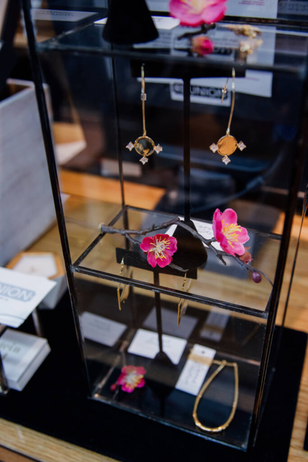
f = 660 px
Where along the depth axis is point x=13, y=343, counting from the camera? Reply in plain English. Maybe 63.3 cm.
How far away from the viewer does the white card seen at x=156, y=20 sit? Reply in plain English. Close to 47.9 cm.
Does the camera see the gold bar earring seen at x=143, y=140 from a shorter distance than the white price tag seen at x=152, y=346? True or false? true
